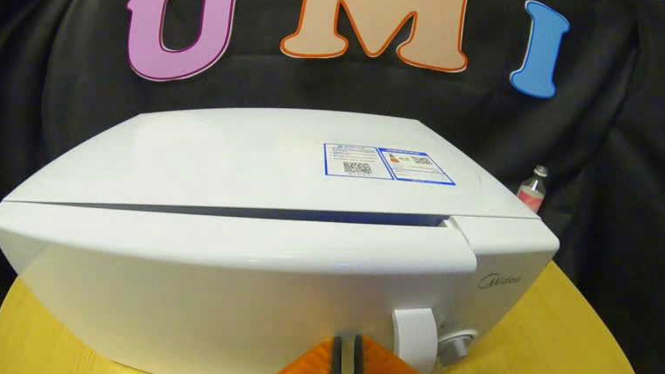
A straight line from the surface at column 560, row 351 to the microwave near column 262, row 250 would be 47.4 centimetres long.
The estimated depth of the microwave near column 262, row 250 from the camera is 10.2 centimetres.
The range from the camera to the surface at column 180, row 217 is 11.1 centimetres.
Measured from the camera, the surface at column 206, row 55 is 46.7 centimetres away.
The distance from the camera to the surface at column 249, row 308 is 11.5 centimetres.
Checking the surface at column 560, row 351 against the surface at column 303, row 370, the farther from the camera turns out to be the surface at column 560, row 351.
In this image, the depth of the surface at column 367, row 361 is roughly 10.0 centimetres.
